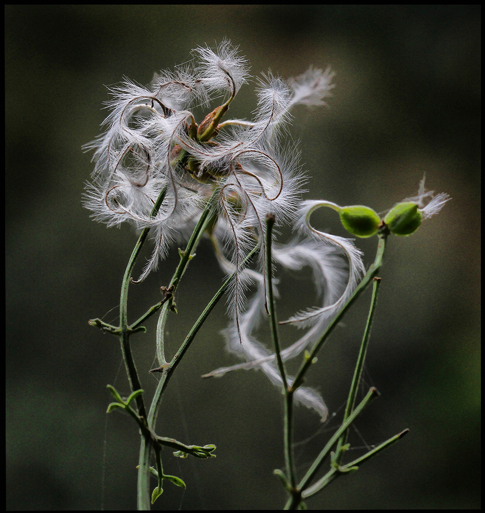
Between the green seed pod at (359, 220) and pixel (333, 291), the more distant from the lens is pixel (333, 291).
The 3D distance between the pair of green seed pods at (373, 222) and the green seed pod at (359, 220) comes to 0.2 cm.
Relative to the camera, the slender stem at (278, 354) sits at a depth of 10.0 cm.
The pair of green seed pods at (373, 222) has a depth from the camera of 11.2 cm.
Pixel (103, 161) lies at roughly 13.4 cm from the camera.
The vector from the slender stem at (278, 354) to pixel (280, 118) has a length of 5.5 cm.
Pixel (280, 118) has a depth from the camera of 13.5 cm.
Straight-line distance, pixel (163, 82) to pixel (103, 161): 1.9 cm.
